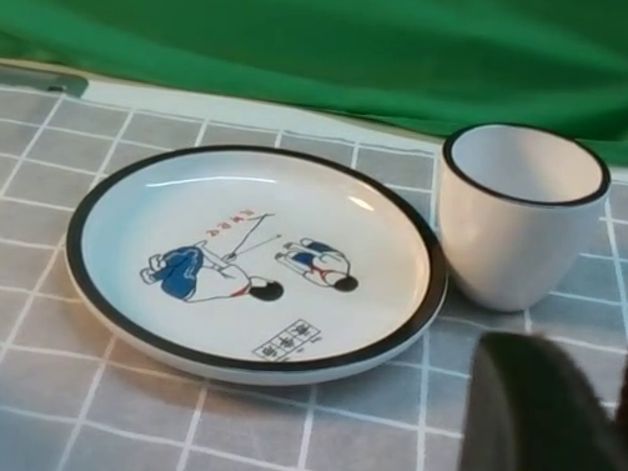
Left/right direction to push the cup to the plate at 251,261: left.
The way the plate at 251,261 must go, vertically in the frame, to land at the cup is up.
